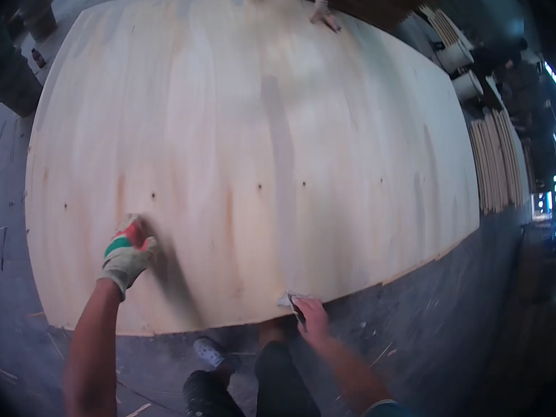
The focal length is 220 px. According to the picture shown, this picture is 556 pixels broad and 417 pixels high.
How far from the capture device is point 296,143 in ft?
2.03

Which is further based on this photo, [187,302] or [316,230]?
[316,230]

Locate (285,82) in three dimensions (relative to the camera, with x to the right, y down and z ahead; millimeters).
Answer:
(24, -401, 616)

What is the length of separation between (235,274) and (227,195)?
208mm

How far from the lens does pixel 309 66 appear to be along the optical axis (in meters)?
0.66

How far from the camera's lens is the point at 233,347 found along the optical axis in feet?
3.49

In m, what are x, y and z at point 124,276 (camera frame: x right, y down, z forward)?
(-0.279, 0.126, 0.316)

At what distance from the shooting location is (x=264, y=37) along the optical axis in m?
0.60

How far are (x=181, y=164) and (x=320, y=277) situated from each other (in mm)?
508

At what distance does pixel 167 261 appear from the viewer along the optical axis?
1.637 feet

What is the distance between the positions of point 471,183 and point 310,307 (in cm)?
151.1

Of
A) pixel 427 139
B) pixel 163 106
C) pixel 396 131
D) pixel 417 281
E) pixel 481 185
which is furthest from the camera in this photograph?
pixel 481 185

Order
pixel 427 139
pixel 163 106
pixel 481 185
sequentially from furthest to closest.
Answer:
1. pixel 481 185
2. pixel 427 139
3. pixel 163 106

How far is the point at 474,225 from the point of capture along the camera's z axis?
1175 mm

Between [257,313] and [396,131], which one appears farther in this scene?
[396,131]

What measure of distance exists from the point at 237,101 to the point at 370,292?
1.50 m

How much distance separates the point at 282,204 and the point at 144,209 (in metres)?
0.37

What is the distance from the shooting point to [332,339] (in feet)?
1.66

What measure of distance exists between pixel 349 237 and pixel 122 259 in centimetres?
62.7

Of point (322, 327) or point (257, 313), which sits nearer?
point (322, 327)

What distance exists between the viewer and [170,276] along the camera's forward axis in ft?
1.65

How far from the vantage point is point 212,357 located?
957 millimetres

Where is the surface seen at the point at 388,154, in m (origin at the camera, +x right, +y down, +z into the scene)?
(0.433, -0.210, 0.765)
